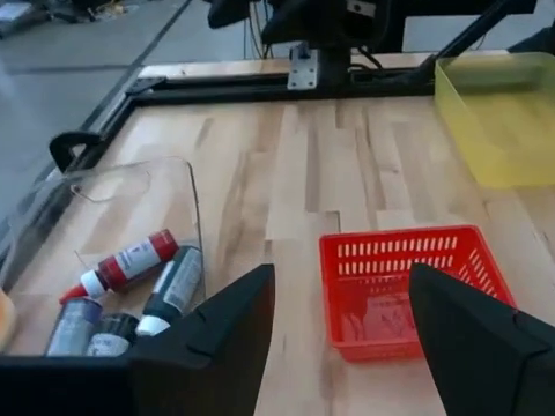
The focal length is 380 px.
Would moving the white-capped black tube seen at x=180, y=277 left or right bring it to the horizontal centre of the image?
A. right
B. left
A
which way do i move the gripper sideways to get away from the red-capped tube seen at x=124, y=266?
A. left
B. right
B
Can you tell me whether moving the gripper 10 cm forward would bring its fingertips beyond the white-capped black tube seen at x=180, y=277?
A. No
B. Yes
A
